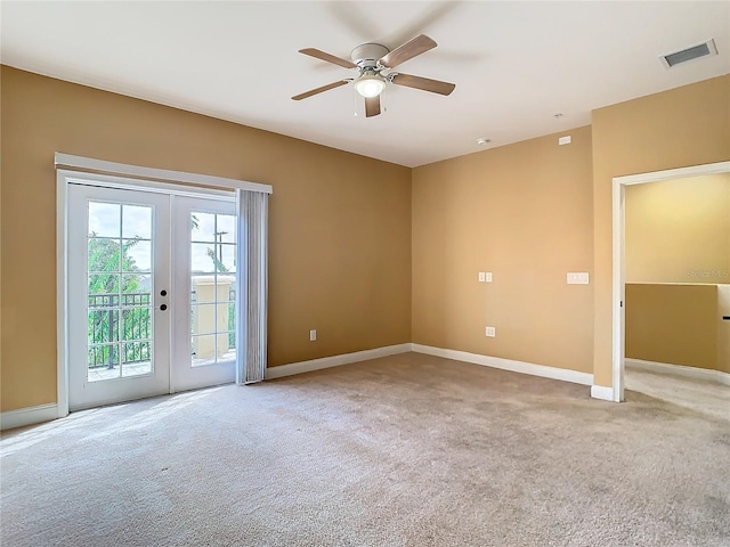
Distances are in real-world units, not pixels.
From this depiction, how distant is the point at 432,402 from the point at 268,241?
2553mm

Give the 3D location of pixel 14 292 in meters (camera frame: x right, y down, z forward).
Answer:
(-2.81, 0.15, 3.20)

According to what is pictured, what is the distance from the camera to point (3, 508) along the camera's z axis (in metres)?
2.10

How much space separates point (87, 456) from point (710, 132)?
212 inches

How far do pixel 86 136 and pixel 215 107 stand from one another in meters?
1.16

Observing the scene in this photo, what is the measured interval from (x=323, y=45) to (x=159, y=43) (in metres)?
1.17

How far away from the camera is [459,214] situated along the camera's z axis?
5.72 meters

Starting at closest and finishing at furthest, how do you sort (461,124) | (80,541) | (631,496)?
(80,541) < (631,496) < (461,124)

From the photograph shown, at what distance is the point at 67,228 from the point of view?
11.5 ft

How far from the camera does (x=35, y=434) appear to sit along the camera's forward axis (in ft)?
10.0

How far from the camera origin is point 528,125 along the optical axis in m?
4.47

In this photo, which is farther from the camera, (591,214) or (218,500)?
(591,214)

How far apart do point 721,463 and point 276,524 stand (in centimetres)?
283

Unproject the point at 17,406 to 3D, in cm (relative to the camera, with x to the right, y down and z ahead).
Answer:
(-280, 107, 321)

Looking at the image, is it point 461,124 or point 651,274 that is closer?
point 461,124

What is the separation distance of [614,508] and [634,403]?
6.78 ft

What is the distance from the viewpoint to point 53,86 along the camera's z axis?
3367 millimetres

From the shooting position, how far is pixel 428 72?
3273 millimetres

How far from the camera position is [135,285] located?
388 cm

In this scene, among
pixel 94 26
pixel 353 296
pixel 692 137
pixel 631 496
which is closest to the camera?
pixel 631 496

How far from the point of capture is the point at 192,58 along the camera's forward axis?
3047 mm

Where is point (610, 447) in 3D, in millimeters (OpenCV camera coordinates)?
(1754, 1241, 2848)

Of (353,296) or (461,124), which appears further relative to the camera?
(353,296)
